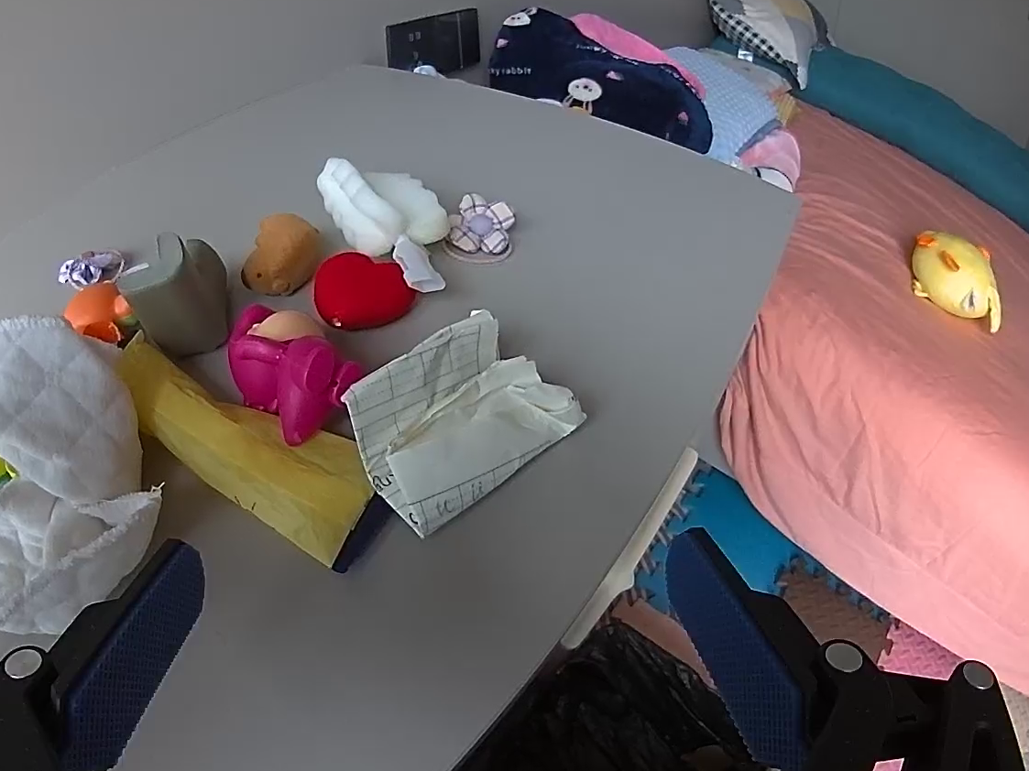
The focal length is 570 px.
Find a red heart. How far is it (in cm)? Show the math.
Pixel: (354, 293)
Edge pixels: (313, 290), (412, 290)
Size in pixels = 412 − 313 = 99 px
Physical size ≈ 4.5 cm
Distance from the camera = focal length × physical size ÷ size in pixels = 570 × 4.5 ÷ 99 = 25.9 cm
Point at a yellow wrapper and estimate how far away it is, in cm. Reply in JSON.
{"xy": [308, 492], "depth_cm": 18.8}
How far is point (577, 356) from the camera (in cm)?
24.7
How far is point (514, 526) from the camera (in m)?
0.192
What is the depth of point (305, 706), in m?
0.150
